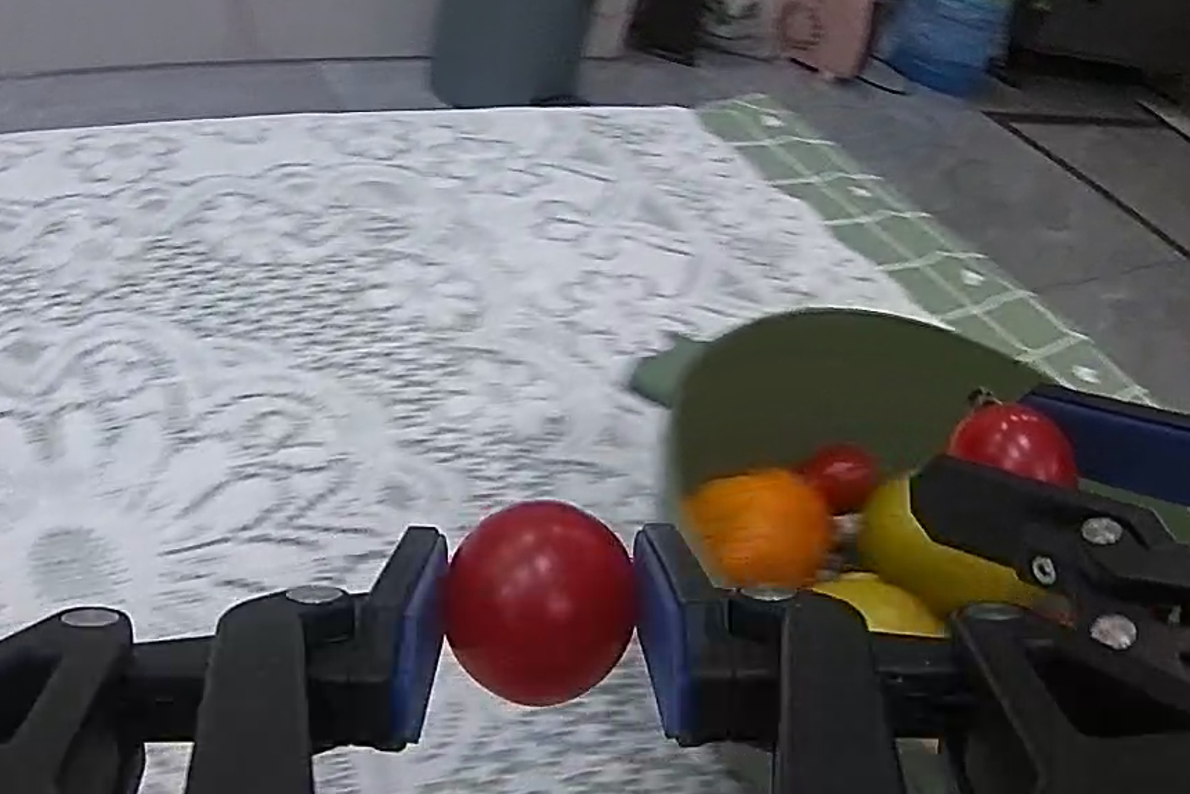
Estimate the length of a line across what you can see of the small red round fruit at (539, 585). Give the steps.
Actual size ≈ 3.0 cm
Edges: (539, 501), (539, 706)
Size in the image = 706 - 501 = 205 px
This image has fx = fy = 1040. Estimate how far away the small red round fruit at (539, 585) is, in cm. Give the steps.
Depth = focal length · actual size / size in the image = 1040 · 3.0 / 205 = 15.2 cm
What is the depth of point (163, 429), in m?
0.351
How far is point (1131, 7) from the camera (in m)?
2.720
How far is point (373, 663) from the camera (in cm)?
10.4
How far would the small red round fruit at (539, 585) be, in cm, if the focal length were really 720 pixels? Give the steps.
Depth = focal length · actual size / size in the image = 720 · 3.0 / 205 = 10.5 cm
